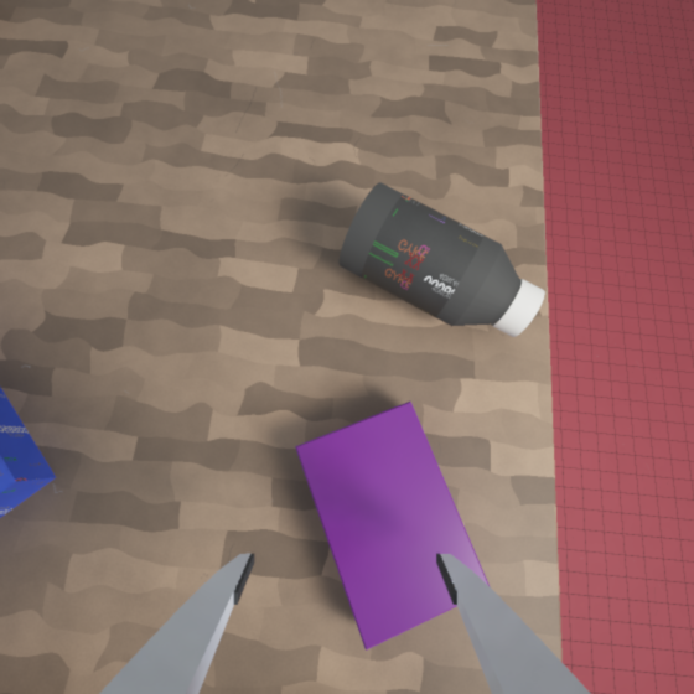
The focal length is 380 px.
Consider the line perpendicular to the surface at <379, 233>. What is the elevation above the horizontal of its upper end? 62°
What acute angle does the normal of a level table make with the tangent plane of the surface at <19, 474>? 0°
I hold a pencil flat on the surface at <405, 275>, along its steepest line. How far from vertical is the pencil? 32°
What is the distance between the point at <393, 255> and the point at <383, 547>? 5.7 inches
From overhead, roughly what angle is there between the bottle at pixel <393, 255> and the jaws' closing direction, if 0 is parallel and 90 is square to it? 30°
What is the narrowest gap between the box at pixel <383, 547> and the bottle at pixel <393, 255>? 2.0 inches
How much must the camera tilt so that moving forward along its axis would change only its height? 15°
